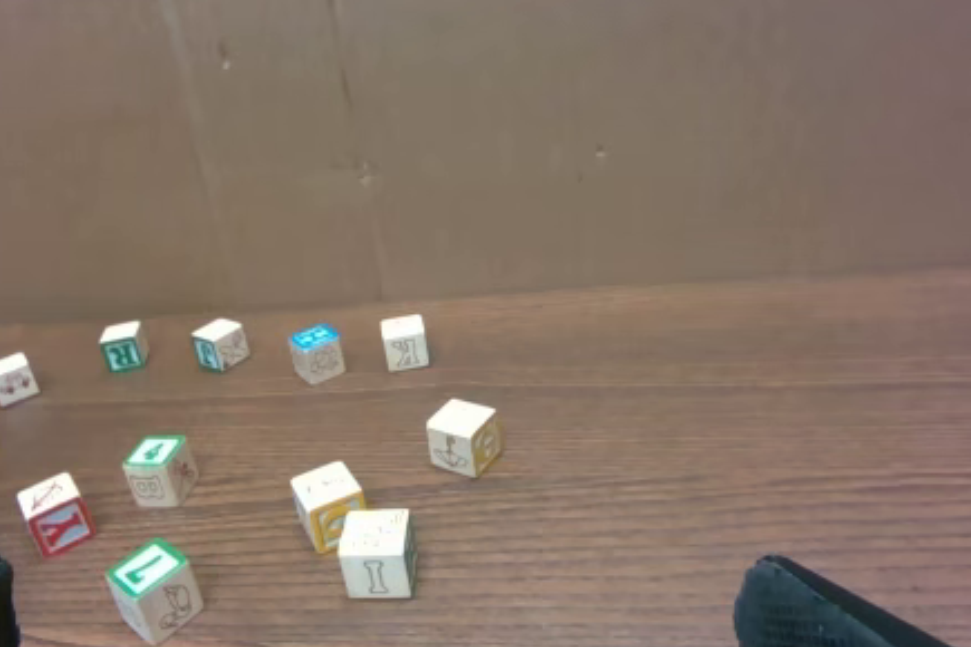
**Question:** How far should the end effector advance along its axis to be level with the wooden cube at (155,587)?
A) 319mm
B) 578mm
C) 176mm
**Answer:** C

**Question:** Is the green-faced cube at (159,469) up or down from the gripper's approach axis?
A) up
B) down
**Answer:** B

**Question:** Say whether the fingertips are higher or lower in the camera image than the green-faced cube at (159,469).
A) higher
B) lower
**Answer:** B

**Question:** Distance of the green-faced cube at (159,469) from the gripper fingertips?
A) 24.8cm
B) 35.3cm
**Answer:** B

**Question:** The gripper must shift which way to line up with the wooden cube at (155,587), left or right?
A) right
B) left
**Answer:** B

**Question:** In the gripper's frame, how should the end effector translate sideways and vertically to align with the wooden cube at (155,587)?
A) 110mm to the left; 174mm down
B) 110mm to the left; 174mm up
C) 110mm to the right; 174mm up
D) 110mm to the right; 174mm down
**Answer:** A

